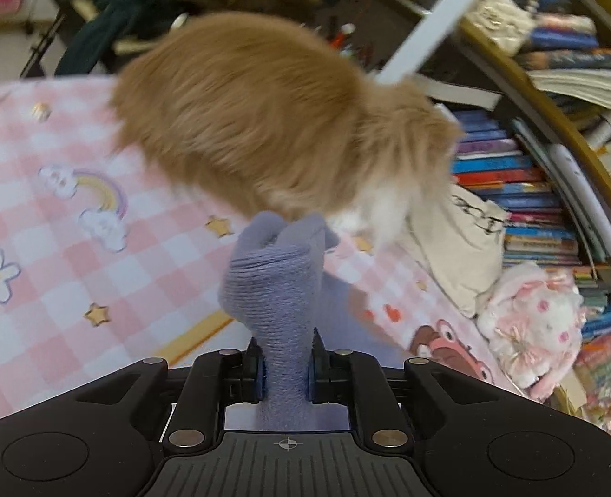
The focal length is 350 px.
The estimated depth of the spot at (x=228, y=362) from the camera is 104 millimetres.
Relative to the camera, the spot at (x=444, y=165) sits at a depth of 402 millimetres.
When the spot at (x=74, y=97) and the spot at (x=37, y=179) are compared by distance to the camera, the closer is the spot at (x=37, y=179).
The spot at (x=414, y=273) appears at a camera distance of 477 millimetres.
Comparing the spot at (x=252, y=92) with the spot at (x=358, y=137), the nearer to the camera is the spot at (x=252, y=92).
